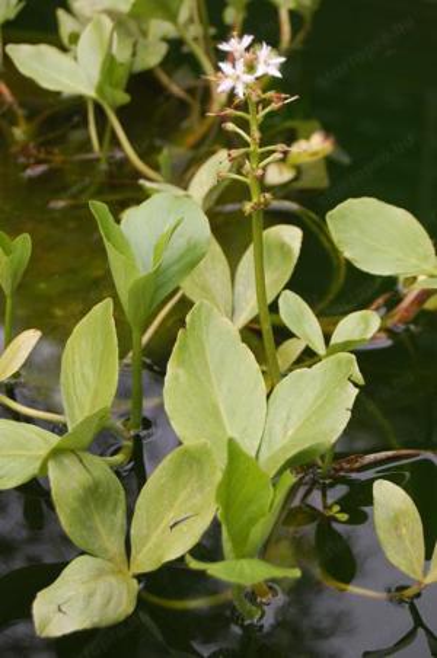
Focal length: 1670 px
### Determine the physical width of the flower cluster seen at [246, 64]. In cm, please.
I'd say 2.6 centimetres.

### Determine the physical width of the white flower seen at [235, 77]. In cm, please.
I'd say 1.7 centimetres.

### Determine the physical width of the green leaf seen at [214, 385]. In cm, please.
I'd say 4.2 centimetres.

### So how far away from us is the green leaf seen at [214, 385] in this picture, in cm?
Roughly 72.0 centimetres from the viewpoint.

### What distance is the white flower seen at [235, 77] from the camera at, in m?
That's 0.707 metres.

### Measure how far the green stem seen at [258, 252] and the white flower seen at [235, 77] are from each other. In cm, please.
Around 8.5 centimetres, point to point.

